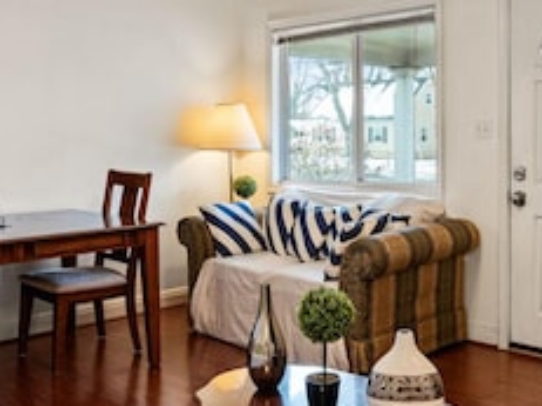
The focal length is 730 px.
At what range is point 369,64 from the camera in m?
4.77

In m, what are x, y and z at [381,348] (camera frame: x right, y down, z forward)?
(0.56, 0.72, 3.63)

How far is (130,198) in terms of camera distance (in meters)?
4.19

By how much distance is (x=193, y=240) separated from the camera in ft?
15.2

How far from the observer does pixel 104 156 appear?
16.3ft

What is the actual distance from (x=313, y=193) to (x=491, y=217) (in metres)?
1.40

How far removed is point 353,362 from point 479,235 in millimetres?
1108

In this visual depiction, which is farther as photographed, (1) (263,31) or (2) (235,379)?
(1) (263,31)

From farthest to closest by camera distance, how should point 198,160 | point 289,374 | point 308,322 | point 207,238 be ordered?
point 198,160 > point 207,238 > point 289,374 > point 308,322

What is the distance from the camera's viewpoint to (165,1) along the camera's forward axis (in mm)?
5173

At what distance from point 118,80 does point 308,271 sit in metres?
1.92

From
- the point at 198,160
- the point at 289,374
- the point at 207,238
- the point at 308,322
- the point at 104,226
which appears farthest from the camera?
the point at 198,160

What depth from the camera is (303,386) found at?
2.37 m

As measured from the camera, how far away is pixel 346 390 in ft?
7.70

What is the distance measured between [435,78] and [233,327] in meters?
1.90

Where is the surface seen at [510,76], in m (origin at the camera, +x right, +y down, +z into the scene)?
(1.35, -0.71, 3.94)

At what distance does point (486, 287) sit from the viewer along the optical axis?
4.12 meters

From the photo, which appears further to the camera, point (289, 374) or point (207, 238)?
point (207, 238)

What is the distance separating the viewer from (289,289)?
3960 mm

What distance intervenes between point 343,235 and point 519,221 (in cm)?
100

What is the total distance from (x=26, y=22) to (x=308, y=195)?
2.08m

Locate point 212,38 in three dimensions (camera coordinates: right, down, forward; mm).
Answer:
(-411, -1220, 5446)

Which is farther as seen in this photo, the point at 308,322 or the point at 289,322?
the point at 289,322
